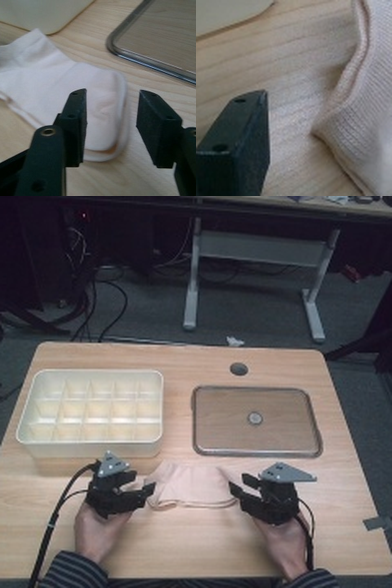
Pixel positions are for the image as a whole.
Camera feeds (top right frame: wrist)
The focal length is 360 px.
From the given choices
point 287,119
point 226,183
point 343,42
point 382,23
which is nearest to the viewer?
point 226,183

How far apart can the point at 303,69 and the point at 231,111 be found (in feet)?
0.194

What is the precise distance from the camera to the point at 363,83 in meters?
0.118

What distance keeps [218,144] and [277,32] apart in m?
0.085

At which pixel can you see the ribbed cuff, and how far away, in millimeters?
[364,99], 119 millimeters

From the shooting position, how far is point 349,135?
11.9cm

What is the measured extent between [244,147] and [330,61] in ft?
0.260

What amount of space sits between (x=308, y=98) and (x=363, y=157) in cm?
3.1

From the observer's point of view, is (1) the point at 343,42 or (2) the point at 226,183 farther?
(1) the point at 343,42

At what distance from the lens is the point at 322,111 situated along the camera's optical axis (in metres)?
0.128

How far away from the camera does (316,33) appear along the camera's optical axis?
0.152 metres

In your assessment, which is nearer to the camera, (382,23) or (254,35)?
(382,23)

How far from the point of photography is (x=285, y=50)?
0.474ft

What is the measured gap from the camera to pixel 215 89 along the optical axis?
13.0cm

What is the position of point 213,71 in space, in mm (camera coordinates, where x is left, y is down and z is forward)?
(29, -10, 134)

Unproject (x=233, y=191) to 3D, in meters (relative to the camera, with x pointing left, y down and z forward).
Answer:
(0.012, 0.018, 0.070)

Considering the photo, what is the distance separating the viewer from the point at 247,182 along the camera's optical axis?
7.7cm

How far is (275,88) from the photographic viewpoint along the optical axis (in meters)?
0.134
